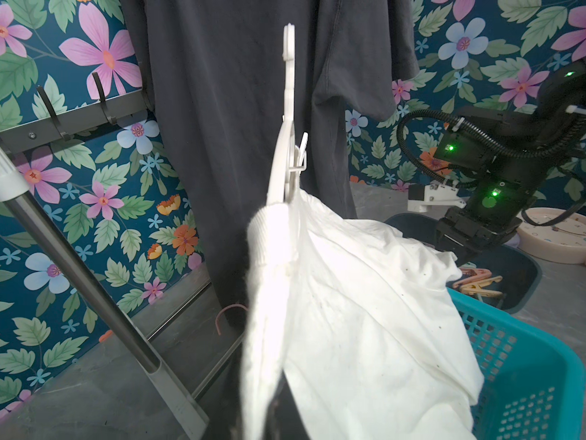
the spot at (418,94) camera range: 71.8 centimeters
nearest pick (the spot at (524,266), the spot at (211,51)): The spot at (211,51)
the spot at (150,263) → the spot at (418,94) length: 80.9 centimeters
